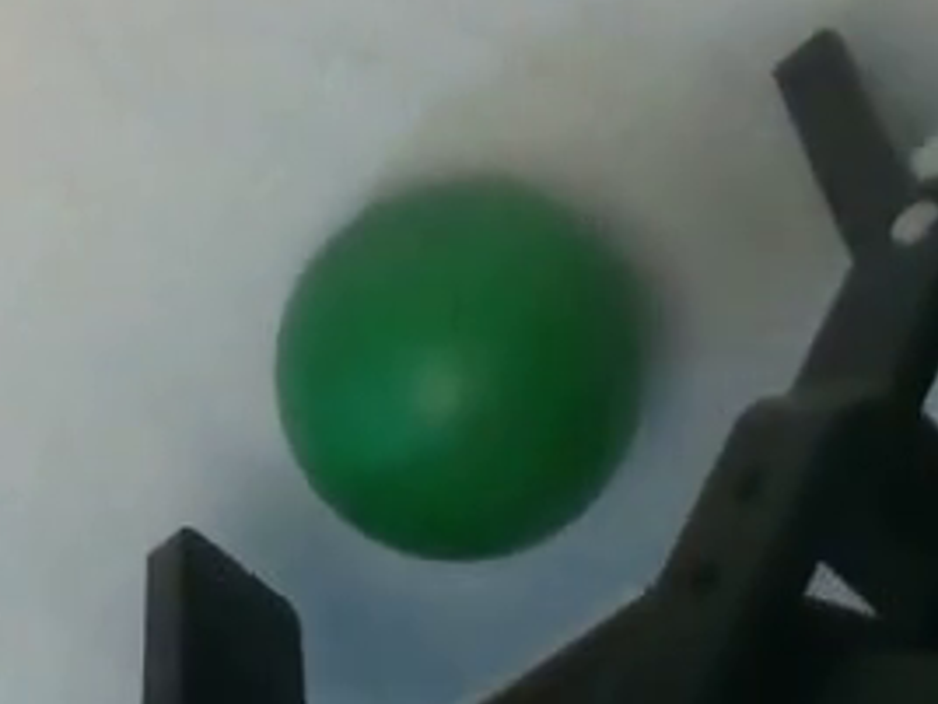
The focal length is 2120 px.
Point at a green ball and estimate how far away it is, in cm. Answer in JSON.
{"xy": [456, 352], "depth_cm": 23.2}
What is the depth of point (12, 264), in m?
0.270
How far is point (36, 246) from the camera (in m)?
0.268
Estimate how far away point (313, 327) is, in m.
0.243
